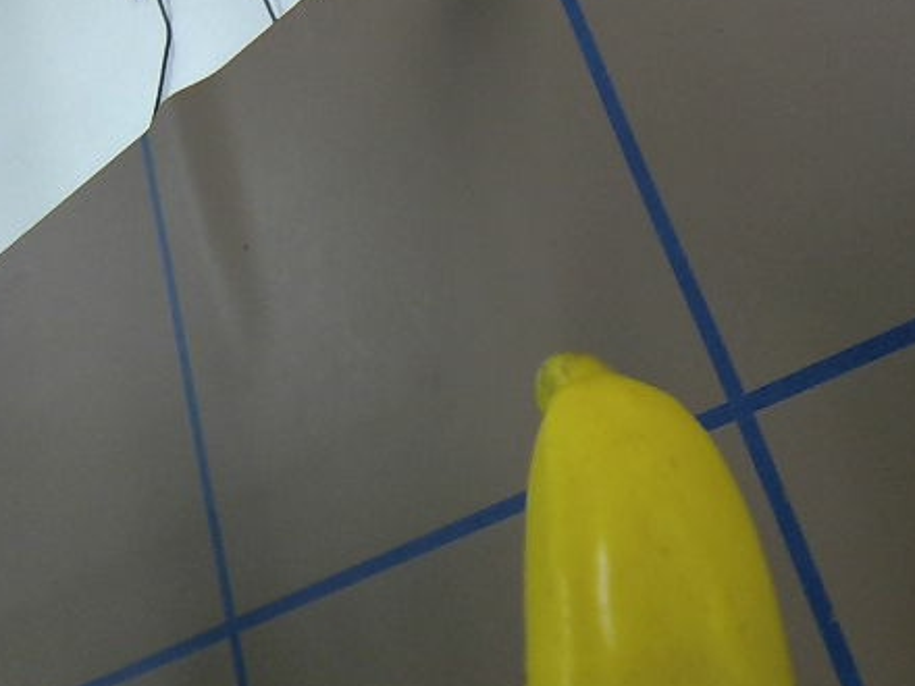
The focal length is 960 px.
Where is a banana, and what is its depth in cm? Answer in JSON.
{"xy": [654, 620], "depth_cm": 13.8}
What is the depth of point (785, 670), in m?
0.140
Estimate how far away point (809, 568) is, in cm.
44.5
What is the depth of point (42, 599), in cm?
79.7
